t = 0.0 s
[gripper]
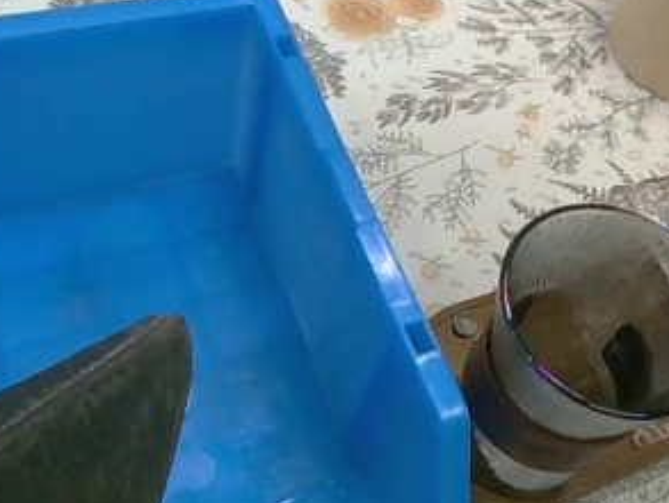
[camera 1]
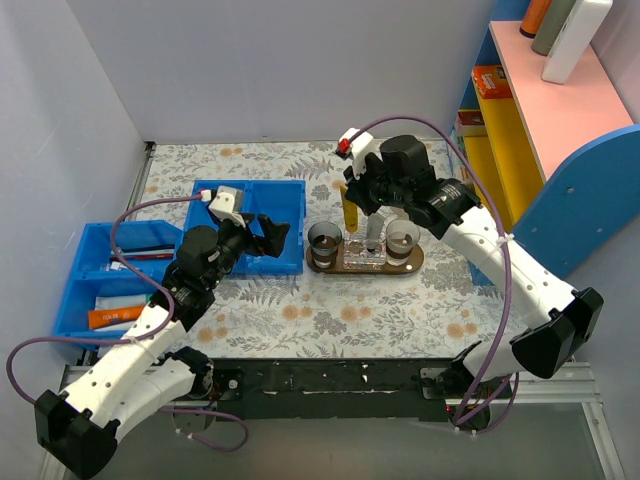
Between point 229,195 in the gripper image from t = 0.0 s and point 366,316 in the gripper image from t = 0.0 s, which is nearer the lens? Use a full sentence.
Of the two, point 366,316 in the gripper image from t = 0.0 s and point 229,195 in the gripper image from t = 0.0 s, the one nearest the camera is point 366,316 in the gripper image from t = 0.0 s.

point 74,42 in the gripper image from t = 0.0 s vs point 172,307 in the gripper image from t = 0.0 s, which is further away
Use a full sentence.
Comparing how far point 74,42 in the gripper image from t = 0.0 s and point 172,307 in the gripper image from t = 0.0 s are from the camera, the farther is point 172,307 in the gripper image from t = 0.0 s.

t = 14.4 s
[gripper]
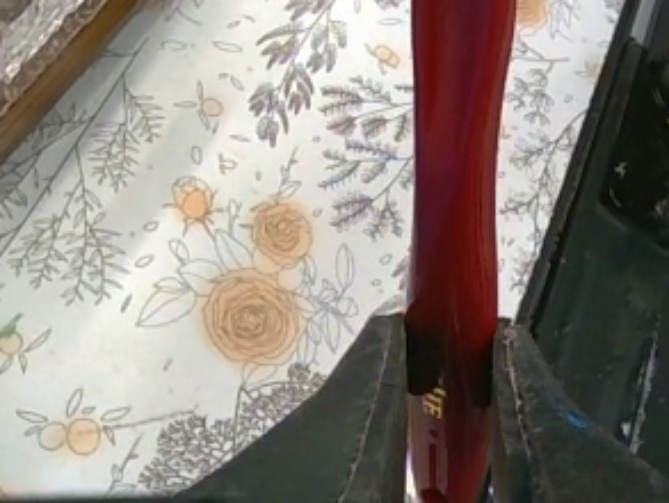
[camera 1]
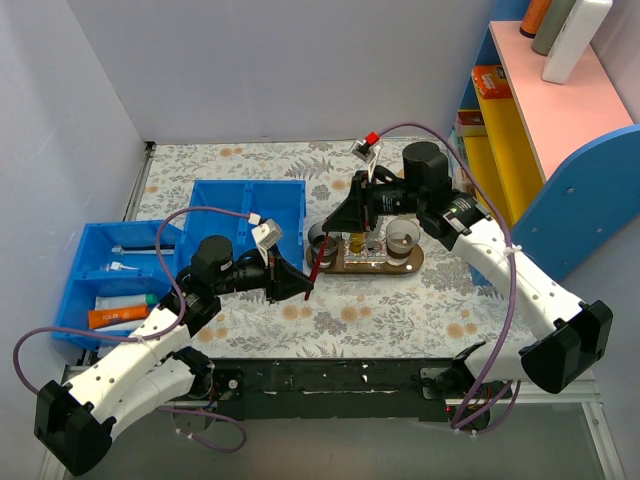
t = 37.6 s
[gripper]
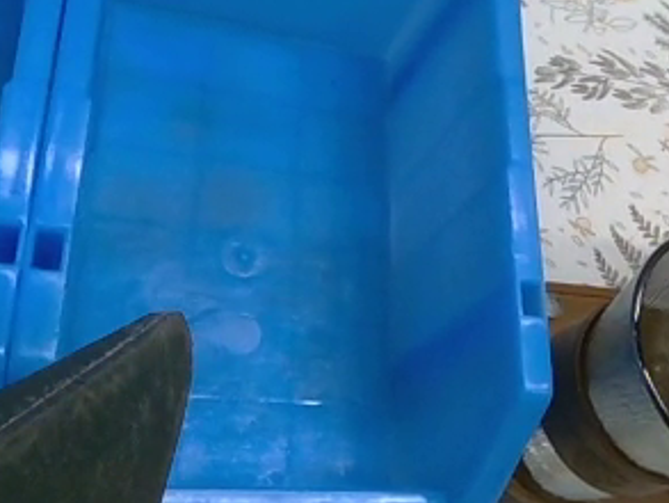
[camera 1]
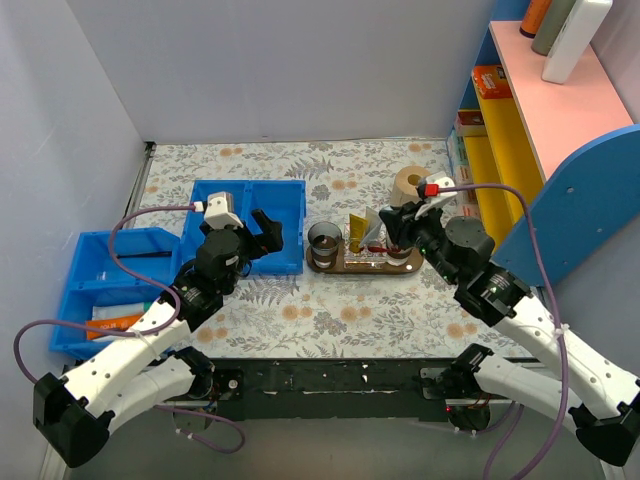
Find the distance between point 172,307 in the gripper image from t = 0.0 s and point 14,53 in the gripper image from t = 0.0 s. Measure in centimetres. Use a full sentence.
The direct distance between point 172,307 in the gripper image from t = 0.0 s and point 14,53 in the gripper image from t = 0.0 s works out to 12.9 centimeters.

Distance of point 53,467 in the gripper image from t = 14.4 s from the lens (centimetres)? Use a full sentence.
Point 53,467 in the gripper image from t = 14.4 s has a depth from the camera of 32.2 centimeters.

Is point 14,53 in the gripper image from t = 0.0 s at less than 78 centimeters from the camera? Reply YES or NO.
YES

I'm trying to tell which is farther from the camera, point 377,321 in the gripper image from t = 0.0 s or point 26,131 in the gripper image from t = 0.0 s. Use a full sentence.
As for point 377,321 in the gripper image from t = 0.0 s and point 26,131 in the gripper image from t = 0.0 s, the farther away is point 26,131 in the gripper image from t = 0.0 s.

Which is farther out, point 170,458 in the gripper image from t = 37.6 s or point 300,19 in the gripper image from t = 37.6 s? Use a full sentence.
From the camera's viewpoint, the farther of point 170,458 in the gripper image from t = 37.6 s and point 300,19 in the gripper image from t = 37.6 s is point 300,19 in the gripper image from t = 37.6 s.

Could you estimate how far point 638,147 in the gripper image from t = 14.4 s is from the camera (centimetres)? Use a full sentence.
As far as I can tell, point 638,147 in the gripper image from t = 14.4 s is 48.5 centimeters from the camera.

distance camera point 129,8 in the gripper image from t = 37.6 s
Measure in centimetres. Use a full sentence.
The camera is separated from point 129,8 in the gripper image from t = 37.6 s by 39.8 centimeters.

